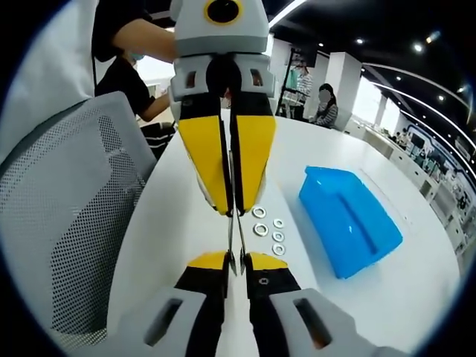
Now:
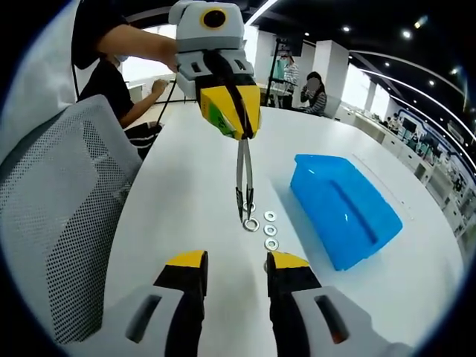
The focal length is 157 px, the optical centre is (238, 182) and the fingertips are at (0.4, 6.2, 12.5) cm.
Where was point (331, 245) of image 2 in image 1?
[334, 253]
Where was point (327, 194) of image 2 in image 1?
[333, 206]
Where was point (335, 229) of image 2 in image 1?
[338, 239]
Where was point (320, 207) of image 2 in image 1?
[326, 218]
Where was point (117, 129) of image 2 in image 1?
[134, 126]
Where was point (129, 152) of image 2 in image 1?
[145, 149]
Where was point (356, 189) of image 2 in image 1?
[361, 202]
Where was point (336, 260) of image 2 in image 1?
[338, 269]
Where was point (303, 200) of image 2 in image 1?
[311, 210]
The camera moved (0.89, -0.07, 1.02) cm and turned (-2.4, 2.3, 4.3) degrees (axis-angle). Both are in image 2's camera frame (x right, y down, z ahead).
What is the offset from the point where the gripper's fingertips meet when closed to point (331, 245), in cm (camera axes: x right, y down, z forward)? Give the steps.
In image 1: (334, 253)
Lens distortion: too large to triangulate
Depth by eye ≈ 14.6 cm
Right of the camera ≈ 10.5 cm
Down from the camera ≈ 7.2 cm
From the fingertips = (right, down, depth) - fingertips = (10.5, 7.2, 14.6) - (0.4, 6.2, 12.5) = (10.1, 1.0, 2.1) cm
Between the fingers? no
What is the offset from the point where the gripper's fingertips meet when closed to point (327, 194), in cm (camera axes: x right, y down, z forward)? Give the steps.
In image 1: (333, 206)
Lens distortion: too large to triangulate
Depth by eye ≈ 15.6 cm
Right of the camera ≈ 10.0 cm
Down from the camera ≈ 1.4 cm
From the fingertips = (right, down, depth) - fingertips = (10.0, 1.4, 15.6) - (0.4, 6.2, 12.5) = (9.6, -4.8, 3.1) cm
Between the fingers? no
